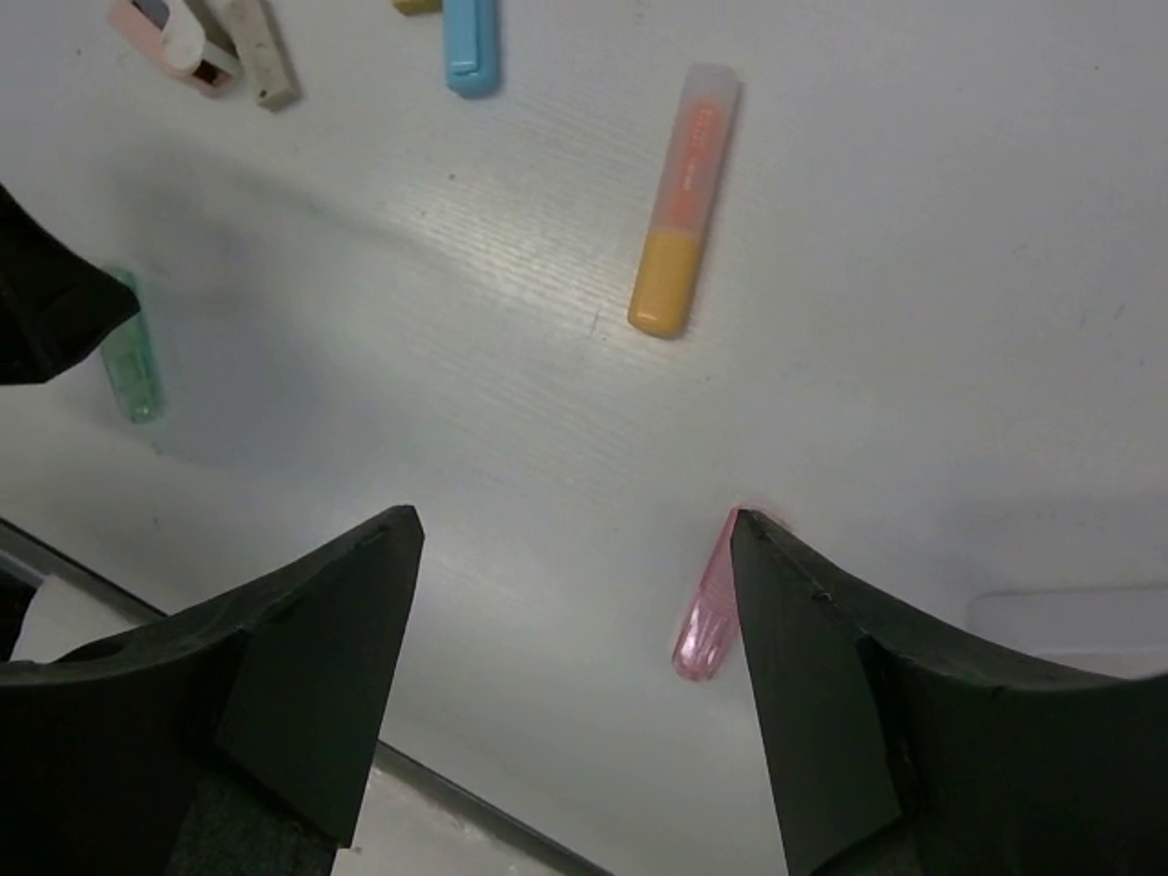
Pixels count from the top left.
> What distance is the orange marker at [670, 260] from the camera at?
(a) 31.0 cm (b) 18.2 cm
a
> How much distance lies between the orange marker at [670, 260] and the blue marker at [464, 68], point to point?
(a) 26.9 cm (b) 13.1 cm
b
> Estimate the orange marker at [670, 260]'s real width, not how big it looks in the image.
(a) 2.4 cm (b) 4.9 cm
a
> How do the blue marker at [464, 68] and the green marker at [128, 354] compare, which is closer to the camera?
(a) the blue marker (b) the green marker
a
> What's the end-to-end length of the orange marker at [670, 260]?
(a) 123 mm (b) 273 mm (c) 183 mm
a
